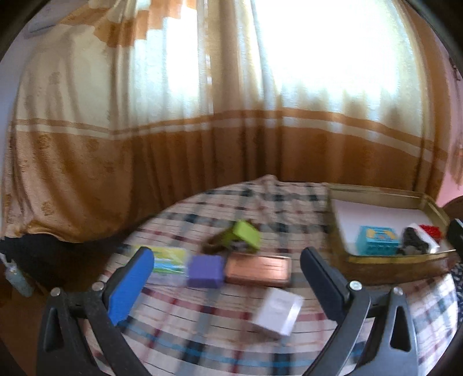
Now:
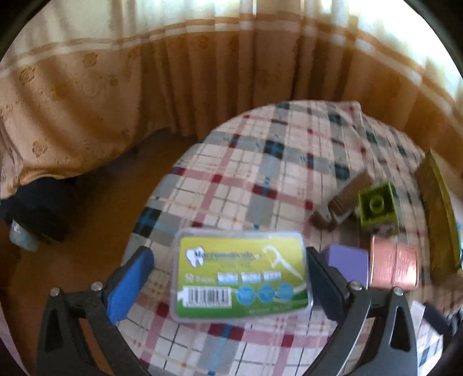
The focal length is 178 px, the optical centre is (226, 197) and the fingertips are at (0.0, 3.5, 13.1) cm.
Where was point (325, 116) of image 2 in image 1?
[238, 193]
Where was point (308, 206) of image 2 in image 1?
[201, 244]
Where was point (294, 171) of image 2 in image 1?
[199, 228]
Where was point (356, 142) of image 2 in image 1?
[257, 204]
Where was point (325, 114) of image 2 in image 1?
[239, 192]
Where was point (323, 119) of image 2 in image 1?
[236, 195]
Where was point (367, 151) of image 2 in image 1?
[265, 208]
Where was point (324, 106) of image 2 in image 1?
[243, 185]
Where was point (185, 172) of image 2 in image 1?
[142, 230]
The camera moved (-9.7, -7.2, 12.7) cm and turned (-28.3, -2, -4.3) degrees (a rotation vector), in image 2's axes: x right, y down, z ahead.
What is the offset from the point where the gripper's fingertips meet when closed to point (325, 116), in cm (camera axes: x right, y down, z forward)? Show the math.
Match in image 1: (238, 193)
Lens distortion: too large to triangulate
Depth by eye ≈ 21.1 cm
Right of the camera ≈ 14.5 cm
Down from the camera ≈ -12.0 cm
From the fingertips = (right, down, depth) - fingertips = (14.5, -12.0, 21.1) - (0.0, 3.5, 13.1) = (14.5, -15.5, 8.0) cm
If I closed now, would that point be between the fingertips? no
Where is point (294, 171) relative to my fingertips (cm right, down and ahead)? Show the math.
Match in image 1: (199, 228)
Lens distortion: too large to triangulate
Depth by eye ≈ 15.5 cm
Right of the camera ≈ 6.3 cm
Down from the camera ≈ -2.5 cm
From the fingertips = (right, down, depth) - fingertips = (6.3, -2.5, 15.5) - (0.0, 3.5, 13.1) = (6.3, -6.0, 2.4) cm
If I closed now, would that point be between the fingertips? no
